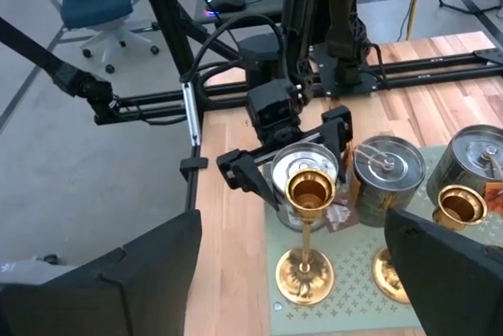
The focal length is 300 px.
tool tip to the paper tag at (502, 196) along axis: 18.3cm
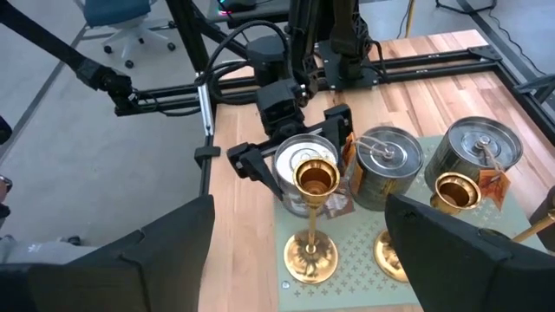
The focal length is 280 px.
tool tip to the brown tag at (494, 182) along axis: 18.3cm
